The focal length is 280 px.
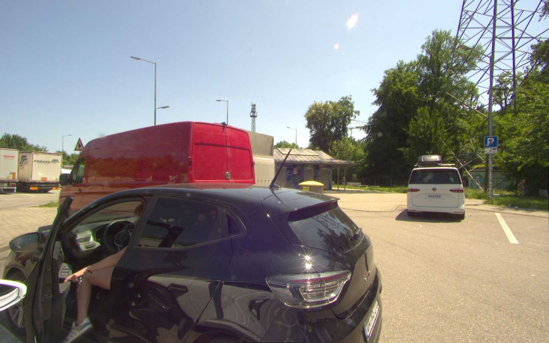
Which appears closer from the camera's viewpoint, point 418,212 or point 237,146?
point 237,146

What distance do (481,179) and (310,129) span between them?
126 feet

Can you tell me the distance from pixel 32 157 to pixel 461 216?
34.4 metres

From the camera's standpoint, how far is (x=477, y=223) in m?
9.52

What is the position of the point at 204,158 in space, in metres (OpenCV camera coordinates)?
(-1.29, -0.32, 5.11)

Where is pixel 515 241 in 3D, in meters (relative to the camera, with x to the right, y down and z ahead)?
(5.67, 1.47, 6.60)

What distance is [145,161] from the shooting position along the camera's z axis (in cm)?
561

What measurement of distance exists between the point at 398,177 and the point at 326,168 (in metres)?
25.6

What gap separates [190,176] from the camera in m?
4.87

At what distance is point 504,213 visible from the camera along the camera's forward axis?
12.0 meters

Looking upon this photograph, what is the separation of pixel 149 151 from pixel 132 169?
0.66 meters

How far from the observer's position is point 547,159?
14.4 meters

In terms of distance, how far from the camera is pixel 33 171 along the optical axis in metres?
27.2

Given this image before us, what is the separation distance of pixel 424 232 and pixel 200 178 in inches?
250

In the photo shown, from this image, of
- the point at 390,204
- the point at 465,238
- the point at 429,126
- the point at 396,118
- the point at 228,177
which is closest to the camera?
the point at 228,177

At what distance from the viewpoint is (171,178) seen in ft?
16.7

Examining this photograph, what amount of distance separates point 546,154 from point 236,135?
16.9 m

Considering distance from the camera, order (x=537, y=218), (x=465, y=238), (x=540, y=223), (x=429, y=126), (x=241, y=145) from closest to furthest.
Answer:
1. (x=241, y=145)
2. (x=465, y=238)
3. (x=540, y=223)
4. (x=537, y=218)
5. (x=429, y=126)

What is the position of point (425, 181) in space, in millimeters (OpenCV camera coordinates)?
(5501, 153, 10252)

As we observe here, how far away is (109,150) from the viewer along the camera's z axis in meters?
6.67

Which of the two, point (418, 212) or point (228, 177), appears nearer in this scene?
point (228, 177)

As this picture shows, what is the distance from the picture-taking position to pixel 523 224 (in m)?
9.14

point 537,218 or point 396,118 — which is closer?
point 537,218
